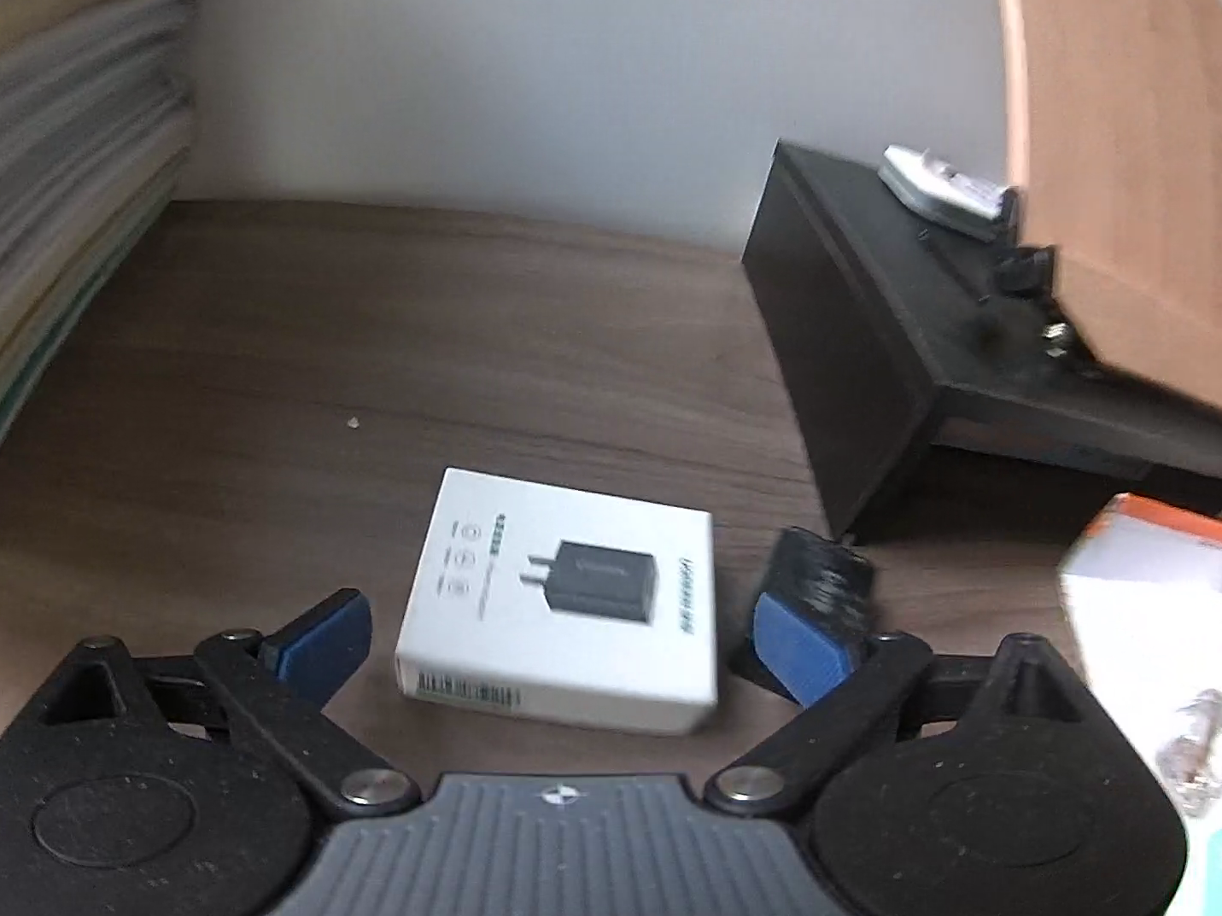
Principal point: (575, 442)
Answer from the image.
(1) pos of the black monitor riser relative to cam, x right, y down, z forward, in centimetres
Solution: (10.2, -4.0, 19.5)
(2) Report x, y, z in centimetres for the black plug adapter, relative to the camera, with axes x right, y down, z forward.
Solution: (7.6, 3.6, 17.4)
